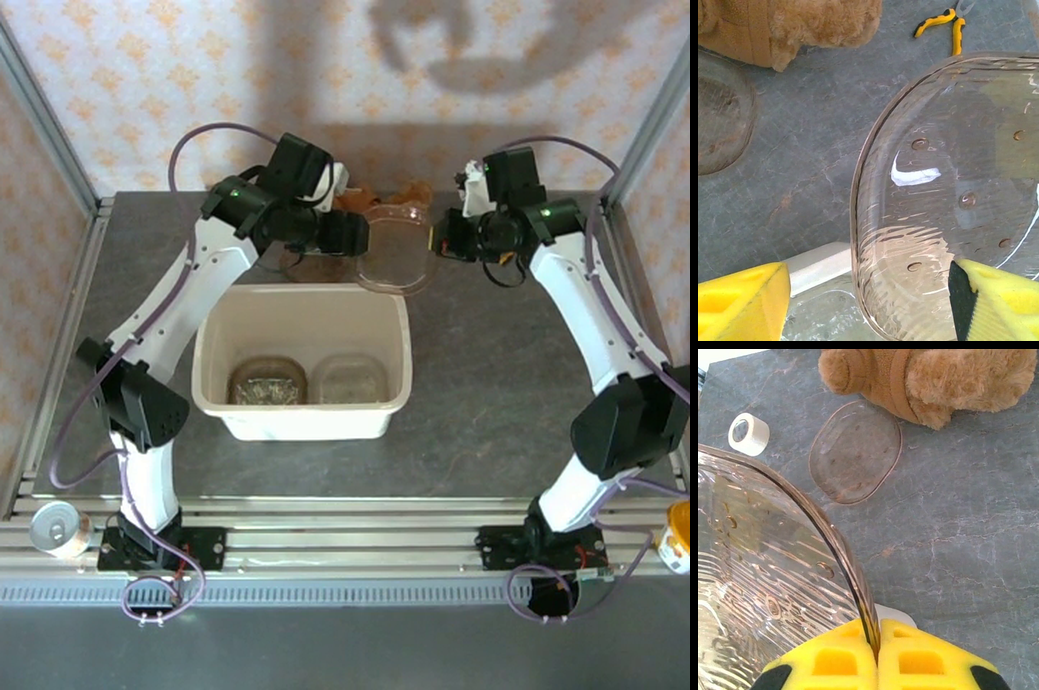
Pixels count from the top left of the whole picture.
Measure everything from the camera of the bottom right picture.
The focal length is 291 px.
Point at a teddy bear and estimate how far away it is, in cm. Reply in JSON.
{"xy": [929, 379], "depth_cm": 27.8}
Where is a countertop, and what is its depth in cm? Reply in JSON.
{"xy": [996, 534], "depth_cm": 31.9}
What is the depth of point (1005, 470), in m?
0.325
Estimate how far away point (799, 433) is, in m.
0.488
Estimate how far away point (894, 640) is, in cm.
7.5
